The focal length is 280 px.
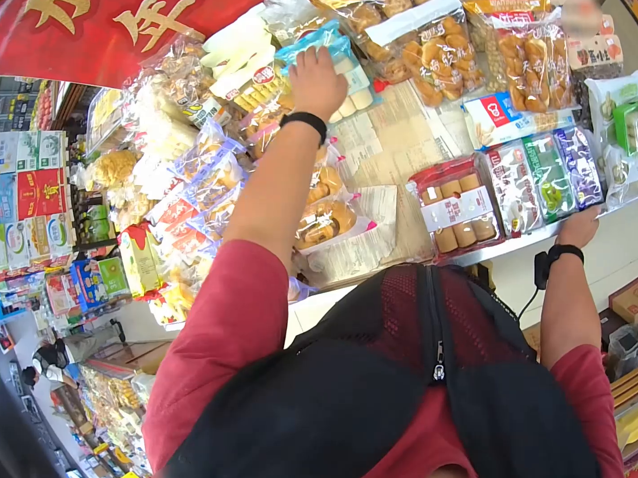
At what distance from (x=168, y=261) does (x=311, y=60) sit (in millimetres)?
636

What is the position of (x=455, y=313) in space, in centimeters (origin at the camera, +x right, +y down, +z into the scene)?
(14.1, 7.9, 25.6)

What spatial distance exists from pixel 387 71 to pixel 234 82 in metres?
0.326

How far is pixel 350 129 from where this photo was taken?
0.575m

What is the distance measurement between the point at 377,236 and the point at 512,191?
301 mm

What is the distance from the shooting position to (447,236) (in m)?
0.465

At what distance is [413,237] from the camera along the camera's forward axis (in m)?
0.558

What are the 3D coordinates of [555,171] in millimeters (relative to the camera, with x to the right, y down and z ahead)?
(438, -126, 361)

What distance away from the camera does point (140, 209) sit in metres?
0.705

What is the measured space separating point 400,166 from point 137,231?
753mm

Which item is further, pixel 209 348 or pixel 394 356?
pixel 394 356

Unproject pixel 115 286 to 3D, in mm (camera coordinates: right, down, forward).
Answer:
(-1479, 344, 1569)

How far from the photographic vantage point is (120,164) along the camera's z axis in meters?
0.662

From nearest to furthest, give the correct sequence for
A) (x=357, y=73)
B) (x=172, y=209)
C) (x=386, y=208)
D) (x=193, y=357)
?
(x=193, y=357) → (x=357, y=73) → (x=386, y=208) → (x=172, y=209)

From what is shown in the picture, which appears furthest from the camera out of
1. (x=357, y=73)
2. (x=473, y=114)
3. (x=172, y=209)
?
(x=172, y=209)

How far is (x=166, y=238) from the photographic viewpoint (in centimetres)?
69.7

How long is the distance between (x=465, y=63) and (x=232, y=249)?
19.56 inches

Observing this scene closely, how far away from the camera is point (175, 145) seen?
558 mm

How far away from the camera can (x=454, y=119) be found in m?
0.477

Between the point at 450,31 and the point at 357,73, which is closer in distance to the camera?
the point at 450,31

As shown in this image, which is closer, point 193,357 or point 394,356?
point 193,357

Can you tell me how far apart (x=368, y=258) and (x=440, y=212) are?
0.201 metres

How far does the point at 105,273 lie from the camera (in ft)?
4.925
